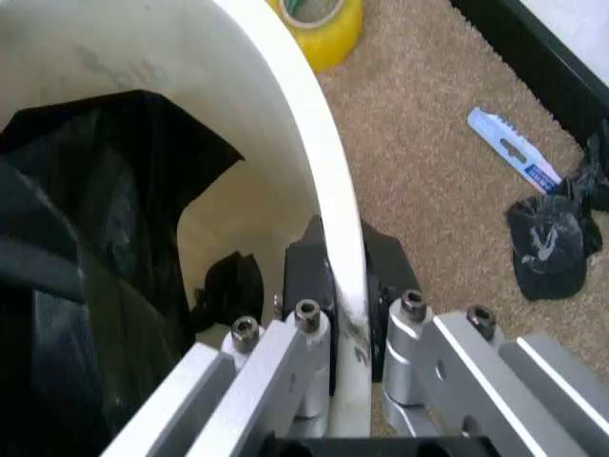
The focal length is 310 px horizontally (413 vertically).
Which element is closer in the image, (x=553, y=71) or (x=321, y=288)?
(x=321, y=288)

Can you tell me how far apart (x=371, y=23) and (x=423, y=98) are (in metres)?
0.108

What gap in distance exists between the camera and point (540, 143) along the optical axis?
1.074 ft

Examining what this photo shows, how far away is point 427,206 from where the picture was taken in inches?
13.68

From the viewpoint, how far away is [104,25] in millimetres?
154

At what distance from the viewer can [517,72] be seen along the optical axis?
13.57 inches

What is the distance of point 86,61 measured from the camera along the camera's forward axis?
0.166 m

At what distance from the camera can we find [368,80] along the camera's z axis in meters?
0.393

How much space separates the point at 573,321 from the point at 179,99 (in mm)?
376

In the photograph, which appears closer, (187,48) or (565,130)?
(187,48)

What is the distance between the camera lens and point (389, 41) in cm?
39.6

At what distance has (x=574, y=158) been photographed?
31.5 cm

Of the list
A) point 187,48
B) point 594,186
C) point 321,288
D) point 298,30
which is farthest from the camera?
point 298,30

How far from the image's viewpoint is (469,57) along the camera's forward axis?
1.195 ft

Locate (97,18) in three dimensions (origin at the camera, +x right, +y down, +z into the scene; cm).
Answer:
(-10.2, -7.9, 15.3)

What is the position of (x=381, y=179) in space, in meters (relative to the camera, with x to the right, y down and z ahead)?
(0.094, -0.045, 0.366)

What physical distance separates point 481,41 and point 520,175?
13.1 cm

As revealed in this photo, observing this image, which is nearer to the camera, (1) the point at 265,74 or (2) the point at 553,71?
(1) the point at 265,74

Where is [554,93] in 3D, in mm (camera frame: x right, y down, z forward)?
(263, -106, 317)

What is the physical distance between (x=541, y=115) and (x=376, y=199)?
0.188 meters

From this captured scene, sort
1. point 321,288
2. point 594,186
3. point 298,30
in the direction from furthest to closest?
point 298,30 > point 594,186 > point 321,288

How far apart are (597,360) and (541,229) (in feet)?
0.329

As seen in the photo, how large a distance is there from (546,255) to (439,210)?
10.6 centimetres
